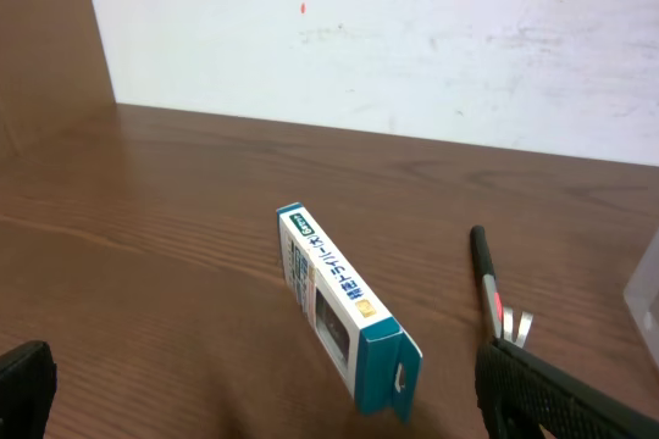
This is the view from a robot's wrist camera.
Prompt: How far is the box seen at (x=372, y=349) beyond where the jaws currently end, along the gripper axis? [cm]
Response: 9 centimetres.

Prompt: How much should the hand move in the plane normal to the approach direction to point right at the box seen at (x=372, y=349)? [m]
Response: 0.05 metres to the right; 0.08 metres down.

